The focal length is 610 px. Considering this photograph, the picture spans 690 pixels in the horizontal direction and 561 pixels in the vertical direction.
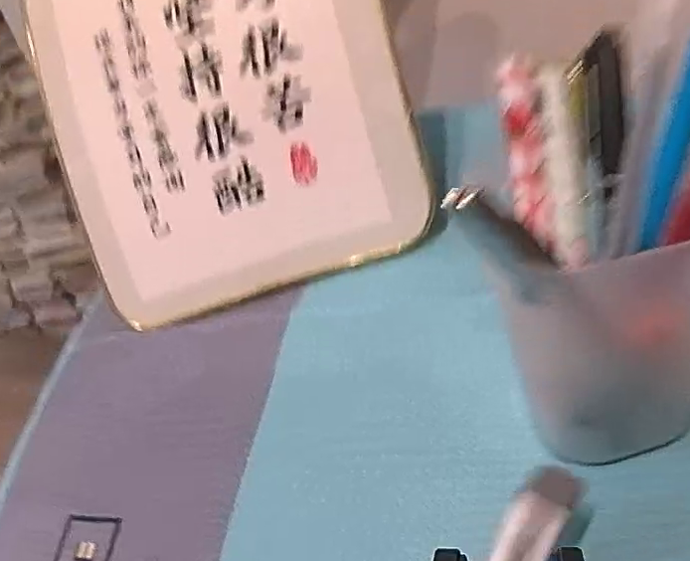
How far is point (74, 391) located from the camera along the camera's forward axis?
0.340 meters

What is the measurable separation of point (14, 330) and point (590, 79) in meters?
1.775

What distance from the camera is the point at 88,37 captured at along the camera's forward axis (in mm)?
302

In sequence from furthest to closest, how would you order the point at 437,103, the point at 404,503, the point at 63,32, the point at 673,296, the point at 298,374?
the point at 437,103 → the point at 63,32 → the point at 298,374 → the point at 404,503 → the point at 673,296

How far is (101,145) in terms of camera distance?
31.9cm

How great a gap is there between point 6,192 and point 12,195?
2.3 centimetres

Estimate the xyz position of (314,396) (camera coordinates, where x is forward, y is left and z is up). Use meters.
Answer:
(0.265, 0.014, -0.050)

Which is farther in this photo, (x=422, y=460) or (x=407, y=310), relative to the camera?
(x=407, y=310)

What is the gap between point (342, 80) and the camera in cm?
29.0

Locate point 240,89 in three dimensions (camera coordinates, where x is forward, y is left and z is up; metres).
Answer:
(0.299, 0.056, 0.097)

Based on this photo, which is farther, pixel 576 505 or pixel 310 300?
pixel 310 300

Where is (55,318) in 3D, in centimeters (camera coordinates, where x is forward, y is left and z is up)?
(141.5, 73.2, -5.8)

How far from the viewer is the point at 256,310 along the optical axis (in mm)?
323

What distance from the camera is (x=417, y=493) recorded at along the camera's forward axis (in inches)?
8.32

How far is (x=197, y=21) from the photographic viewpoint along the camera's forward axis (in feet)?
0.959

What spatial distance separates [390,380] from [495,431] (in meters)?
0.054

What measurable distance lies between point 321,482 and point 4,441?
135.0 centimetres

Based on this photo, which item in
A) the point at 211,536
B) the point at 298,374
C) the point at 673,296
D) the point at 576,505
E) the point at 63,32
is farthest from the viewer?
the point at 63,32

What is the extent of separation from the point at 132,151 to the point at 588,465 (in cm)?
27.3

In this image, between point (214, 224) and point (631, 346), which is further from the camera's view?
point (214, 224)

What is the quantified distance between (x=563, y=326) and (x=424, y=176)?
160mm

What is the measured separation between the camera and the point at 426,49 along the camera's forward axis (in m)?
0.585

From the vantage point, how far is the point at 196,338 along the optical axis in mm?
327
